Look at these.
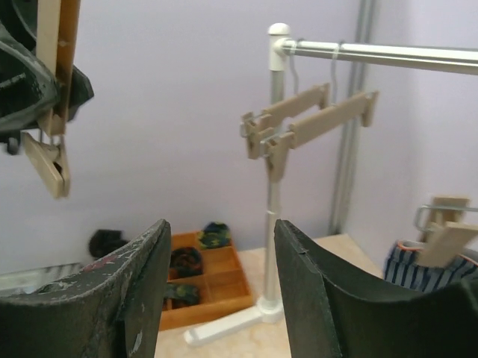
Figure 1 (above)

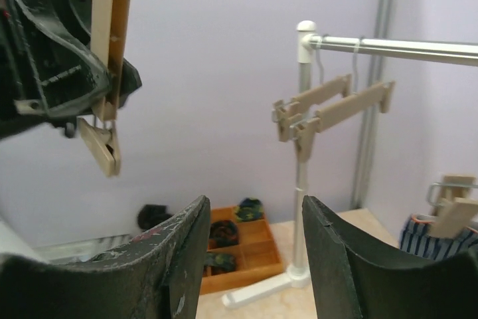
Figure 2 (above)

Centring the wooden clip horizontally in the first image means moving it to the left.
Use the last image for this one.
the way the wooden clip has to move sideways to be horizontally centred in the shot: left.
